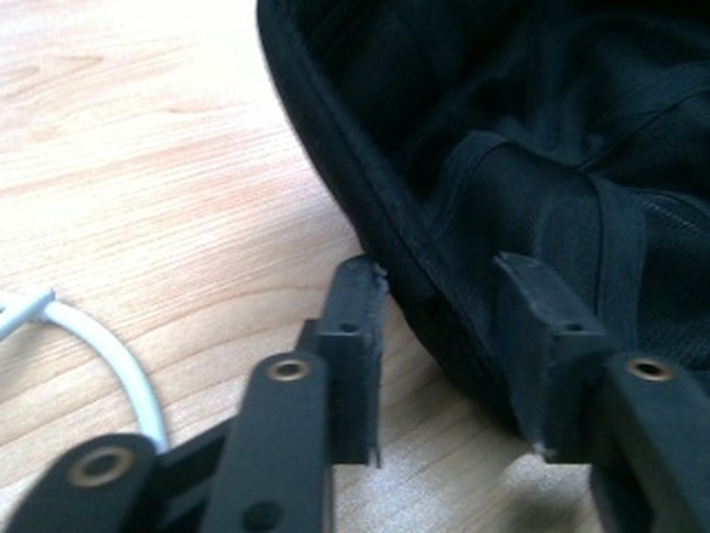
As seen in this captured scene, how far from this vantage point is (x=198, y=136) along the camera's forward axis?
19.4 cm

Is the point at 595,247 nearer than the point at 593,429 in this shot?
No

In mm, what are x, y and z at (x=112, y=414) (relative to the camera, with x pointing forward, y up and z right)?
(128, -38, -62)

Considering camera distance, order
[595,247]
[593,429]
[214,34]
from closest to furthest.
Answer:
1. [593,429]
2. [595,247]
3. [214,34]

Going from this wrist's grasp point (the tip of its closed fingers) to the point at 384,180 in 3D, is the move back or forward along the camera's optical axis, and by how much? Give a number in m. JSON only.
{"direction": "back", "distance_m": 0.027}

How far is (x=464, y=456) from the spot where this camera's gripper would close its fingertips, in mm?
44

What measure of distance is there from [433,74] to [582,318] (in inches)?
4.77

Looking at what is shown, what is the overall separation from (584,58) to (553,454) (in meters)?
0.17

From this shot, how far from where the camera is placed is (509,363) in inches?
3.54

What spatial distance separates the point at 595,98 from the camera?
179 millimetres

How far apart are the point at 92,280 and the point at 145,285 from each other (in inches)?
0.63

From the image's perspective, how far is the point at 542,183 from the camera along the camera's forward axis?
0.477 feet

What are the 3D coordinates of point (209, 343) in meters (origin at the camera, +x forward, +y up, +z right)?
(0.141, -0.022, -0.041)

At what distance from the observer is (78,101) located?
20.5 centimetres

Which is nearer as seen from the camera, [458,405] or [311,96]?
[311,96]

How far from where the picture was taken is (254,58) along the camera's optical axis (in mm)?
227

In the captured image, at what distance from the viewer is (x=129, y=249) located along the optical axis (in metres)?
0.16

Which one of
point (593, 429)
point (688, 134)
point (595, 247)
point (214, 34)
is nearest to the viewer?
point (593, 429)

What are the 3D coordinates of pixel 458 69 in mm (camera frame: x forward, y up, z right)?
(177, 73, 39)

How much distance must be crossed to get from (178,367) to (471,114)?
135 mm

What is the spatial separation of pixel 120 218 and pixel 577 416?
0.15 metres

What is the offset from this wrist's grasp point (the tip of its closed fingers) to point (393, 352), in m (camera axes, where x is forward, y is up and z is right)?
(0.027, -0.017, -0.006)

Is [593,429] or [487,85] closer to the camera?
[593,429]

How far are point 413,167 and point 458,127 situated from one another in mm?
27

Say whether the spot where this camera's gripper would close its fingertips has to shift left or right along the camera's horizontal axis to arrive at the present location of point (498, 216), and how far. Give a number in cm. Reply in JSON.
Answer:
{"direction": "right", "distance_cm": 2.5}

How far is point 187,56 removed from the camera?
22.7 centimetres

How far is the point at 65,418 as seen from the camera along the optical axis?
12.7 cm
